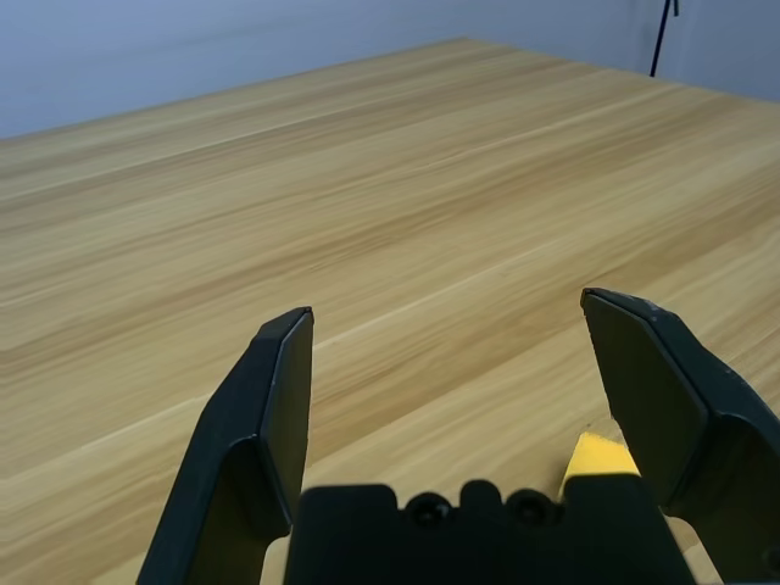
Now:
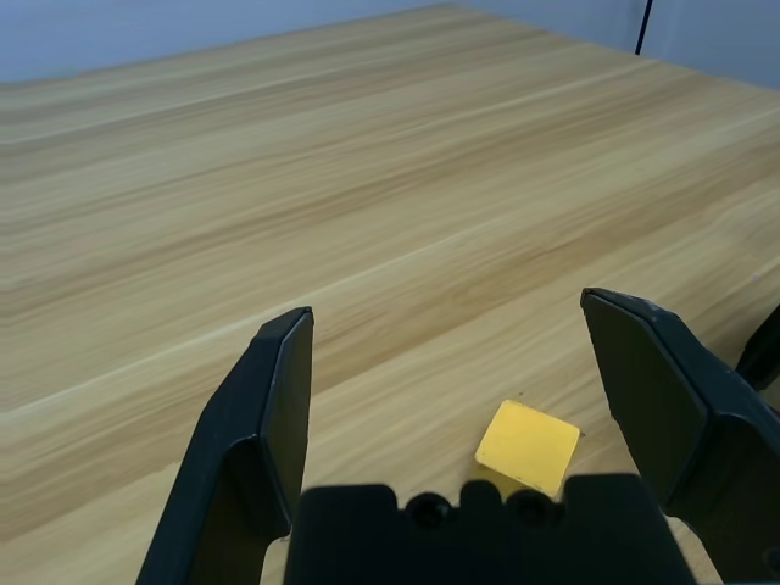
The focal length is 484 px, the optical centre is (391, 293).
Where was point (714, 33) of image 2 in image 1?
[730, 54]
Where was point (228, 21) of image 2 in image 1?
[257, 60]
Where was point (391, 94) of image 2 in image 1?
[422, 125]
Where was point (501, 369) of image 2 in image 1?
[565, 400]
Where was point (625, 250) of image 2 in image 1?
[676, 274]
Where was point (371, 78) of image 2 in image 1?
[400, 110]
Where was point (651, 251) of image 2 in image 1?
[703, 274]
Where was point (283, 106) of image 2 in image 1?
[316, 140]
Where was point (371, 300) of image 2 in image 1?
[423, 331]
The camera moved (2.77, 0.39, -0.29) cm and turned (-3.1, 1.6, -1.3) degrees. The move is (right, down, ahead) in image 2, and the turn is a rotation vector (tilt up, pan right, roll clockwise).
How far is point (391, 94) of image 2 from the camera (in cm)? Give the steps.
Match in image 1: (422, 125)
Lens distortion: small
Corrected for the turn = (422, 125) rotated by (3.1, -1.6, 1.3) degrees = (413, 96)
Parallax in x = 413 - 391 = 22 px
Pixels from centre = 413 - 391 = 22 px
Depth = (focal length * move right - pixels from centre * move ahead) / parallax = (484 * 2.77 - 22 * (-0.29)) / 22 = (1340.68 - (-6.38)) / 22 = 1347.06 / 22 = 61.2 cm
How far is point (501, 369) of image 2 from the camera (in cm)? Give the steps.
Match in image 1: (565, 400)
Lens distortion: small
Corrected for the turn = (565, 400) rotated by (3.1, -1.6, 1.3) degrees = (546, 376)
Parallax in x = 546 - 501 = 45 px
Pixels from centre = 546 - 391 = 155 px
Depth = (focal length * move right - pixels from centre * move ahead) / parallax = (484 * 2.77 - 155 * (-0.29)) / 45 = (1340.68 - (-44.95)) / 45 = 1385.63 / 45 = 30.8 cm
